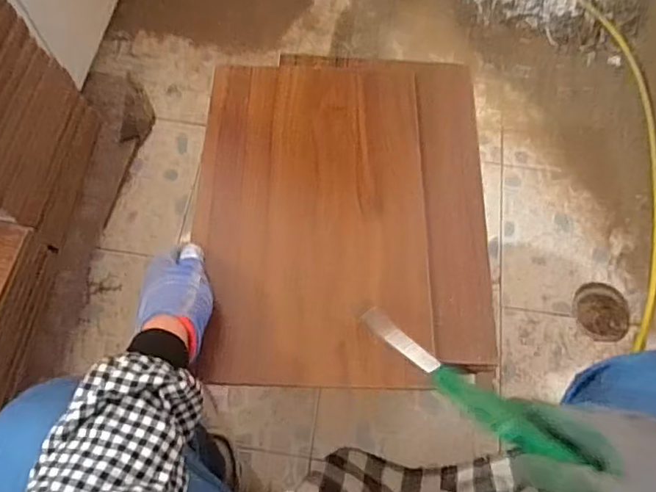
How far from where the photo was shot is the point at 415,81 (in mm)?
662

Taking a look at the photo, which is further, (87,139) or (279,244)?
(87,139)

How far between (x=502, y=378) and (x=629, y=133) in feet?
1.993

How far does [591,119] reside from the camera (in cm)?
115.1

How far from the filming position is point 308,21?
1247 millimetres

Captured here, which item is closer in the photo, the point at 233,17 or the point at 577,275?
the point at 577,275

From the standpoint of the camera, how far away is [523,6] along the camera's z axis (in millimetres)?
1242

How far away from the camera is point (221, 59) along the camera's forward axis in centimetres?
120.2

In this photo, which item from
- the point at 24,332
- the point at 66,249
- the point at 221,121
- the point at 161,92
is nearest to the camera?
the point at 221,121

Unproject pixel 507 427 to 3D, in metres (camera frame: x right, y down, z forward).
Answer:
(0.120, 0.122, 0.355)

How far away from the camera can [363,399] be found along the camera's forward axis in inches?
35.32

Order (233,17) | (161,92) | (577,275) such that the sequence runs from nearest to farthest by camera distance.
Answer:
(577,275), (161,92), (233,17)

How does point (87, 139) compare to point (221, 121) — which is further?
point (87, 139)

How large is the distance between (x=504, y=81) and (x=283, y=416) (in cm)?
86.7

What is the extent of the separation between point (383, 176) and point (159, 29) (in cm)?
92.4

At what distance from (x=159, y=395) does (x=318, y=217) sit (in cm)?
25.1

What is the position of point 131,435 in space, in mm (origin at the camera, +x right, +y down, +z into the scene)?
(-134, 130, 360)

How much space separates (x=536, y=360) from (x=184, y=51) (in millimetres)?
1000

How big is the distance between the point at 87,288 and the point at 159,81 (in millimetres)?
489

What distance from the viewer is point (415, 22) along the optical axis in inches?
49.78

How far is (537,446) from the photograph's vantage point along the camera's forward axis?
0.352 m

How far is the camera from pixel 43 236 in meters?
0.806

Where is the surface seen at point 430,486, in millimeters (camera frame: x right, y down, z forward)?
(118, 275, 605)
